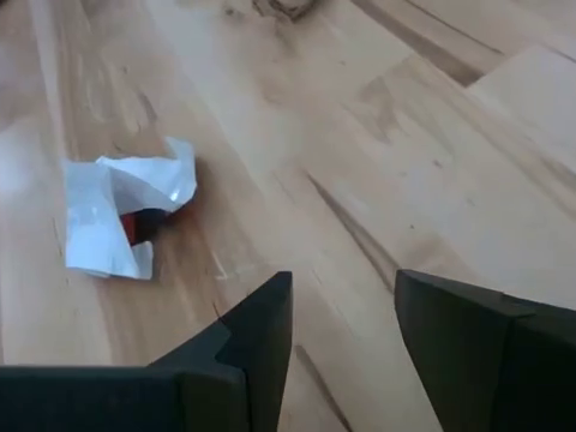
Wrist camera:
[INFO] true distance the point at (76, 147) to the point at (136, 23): 0.10 m
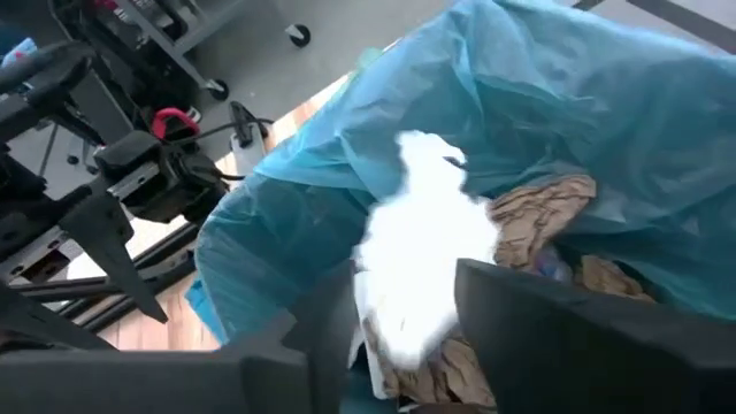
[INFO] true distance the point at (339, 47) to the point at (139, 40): 1.23 m
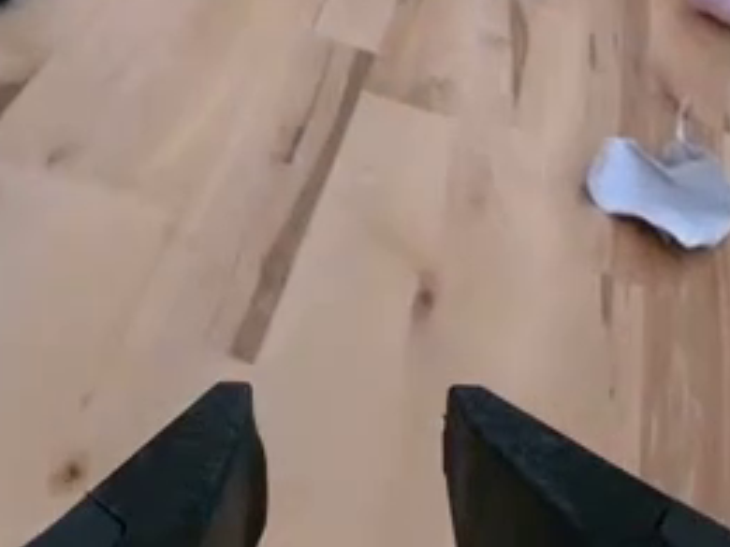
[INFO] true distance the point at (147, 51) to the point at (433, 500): 0.24 m
